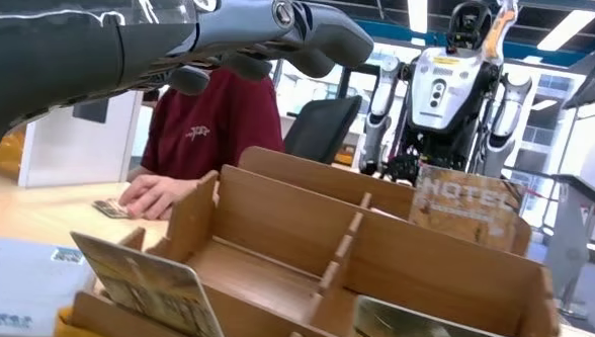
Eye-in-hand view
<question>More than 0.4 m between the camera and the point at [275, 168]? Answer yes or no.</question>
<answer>No.</answer>
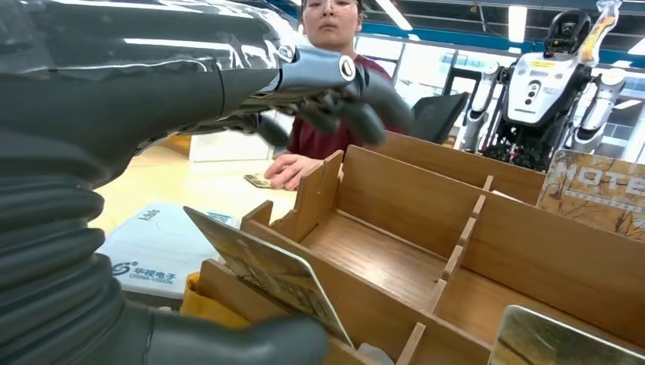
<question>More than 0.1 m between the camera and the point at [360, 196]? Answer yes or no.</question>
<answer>Yes.</answer>
